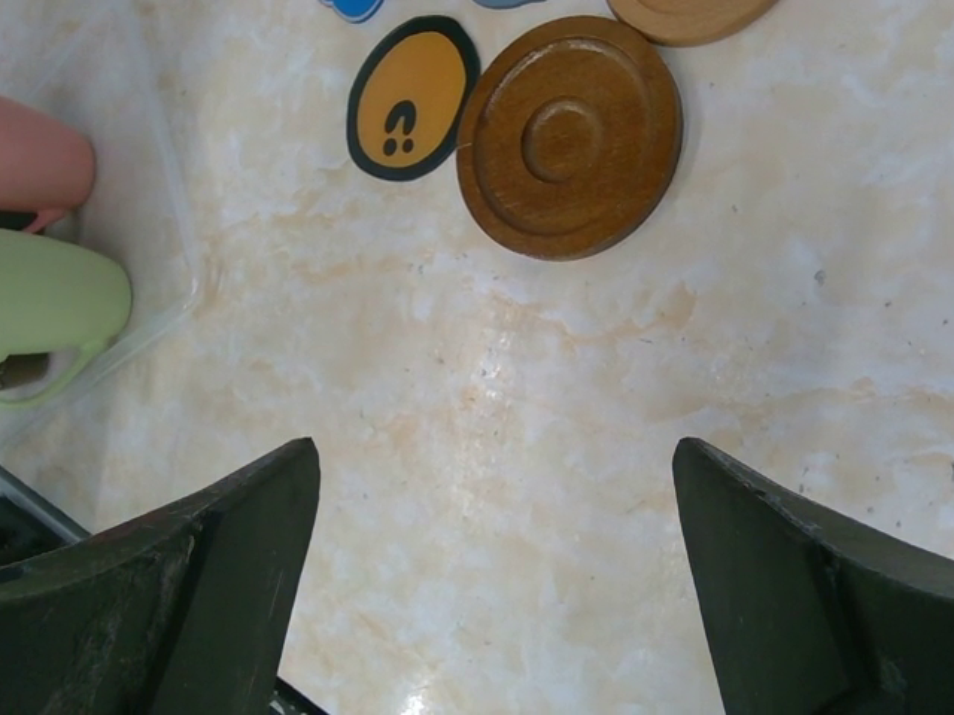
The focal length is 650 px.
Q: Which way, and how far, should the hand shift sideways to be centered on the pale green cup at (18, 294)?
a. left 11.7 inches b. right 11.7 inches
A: a.
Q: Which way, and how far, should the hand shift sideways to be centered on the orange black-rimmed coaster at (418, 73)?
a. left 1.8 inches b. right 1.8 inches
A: a.
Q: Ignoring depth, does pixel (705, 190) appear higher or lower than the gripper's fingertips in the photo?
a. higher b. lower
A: a.
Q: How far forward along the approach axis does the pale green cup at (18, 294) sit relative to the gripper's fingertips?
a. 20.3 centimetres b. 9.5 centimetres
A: a.
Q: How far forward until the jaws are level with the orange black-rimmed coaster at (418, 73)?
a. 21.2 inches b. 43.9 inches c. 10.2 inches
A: c.
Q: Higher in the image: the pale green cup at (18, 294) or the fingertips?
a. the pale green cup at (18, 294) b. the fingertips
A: a.
